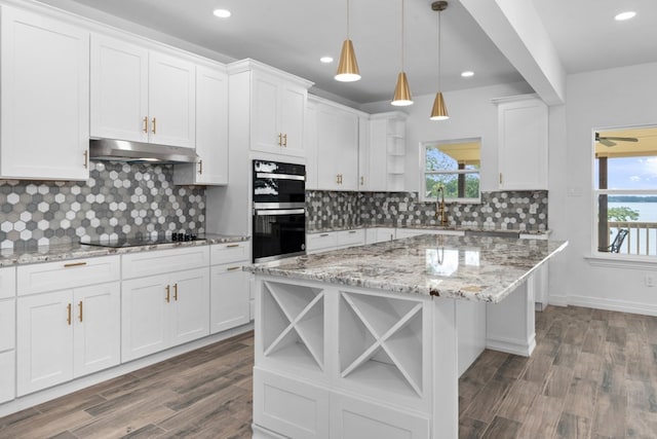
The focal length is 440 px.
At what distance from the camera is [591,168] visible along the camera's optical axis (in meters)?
5.09

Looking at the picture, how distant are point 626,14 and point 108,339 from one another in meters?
4.60

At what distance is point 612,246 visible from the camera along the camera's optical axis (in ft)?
17.0

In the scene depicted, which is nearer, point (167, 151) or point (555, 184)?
point (167, 151)

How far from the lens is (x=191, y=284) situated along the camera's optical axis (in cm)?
353

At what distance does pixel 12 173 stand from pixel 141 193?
1.14 metres

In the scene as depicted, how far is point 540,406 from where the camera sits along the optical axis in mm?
2627

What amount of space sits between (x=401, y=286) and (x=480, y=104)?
15.4ft

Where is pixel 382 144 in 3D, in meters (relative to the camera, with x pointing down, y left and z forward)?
(-1.04, -0.75, 6.07)

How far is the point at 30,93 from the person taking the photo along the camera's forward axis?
278 cm

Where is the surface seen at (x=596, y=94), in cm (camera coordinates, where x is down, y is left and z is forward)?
(-143, -307, 502)

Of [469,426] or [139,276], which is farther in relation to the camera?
[139,276]

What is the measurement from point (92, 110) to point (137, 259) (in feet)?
3.60

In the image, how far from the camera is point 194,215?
14.0 feet

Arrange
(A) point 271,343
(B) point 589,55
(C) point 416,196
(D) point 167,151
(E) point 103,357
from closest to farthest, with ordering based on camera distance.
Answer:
(A) point 271,343 → (E) point 103,357 → (D) point 167,151 → (B) point 589,55 → (C) point 416,196

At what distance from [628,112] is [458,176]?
6.62 feet

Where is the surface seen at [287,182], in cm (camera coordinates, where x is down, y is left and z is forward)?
(-37, 41, 440)

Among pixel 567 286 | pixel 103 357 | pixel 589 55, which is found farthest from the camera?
pixel 567 286

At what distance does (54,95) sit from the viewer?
289 centimetres

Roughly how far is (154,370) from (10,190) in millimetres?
1583

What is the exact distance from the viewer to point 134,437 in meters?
2.26

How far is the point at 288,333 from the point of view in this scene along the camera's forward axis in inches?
87.8

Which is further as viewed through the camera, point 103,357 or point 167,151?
point 167,151
